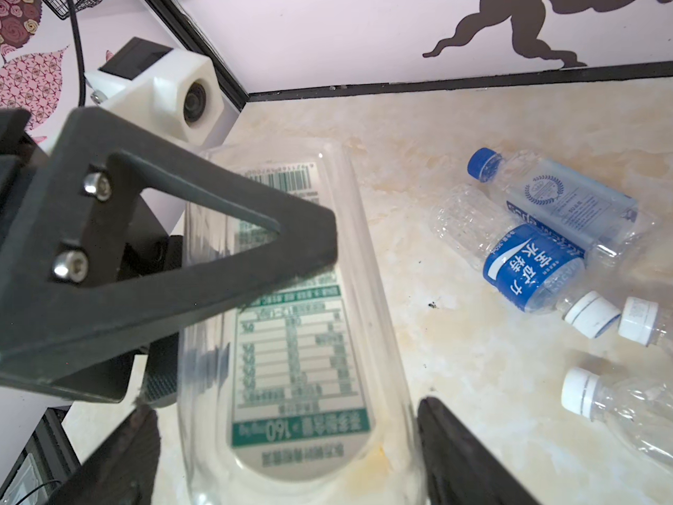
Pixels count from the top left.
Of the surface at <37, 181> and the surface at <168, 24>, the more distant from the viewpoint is the surface at <168, 24>.
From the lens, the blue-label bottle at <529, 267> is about 13 inches away.
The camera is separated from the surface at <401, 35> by 21 inches.
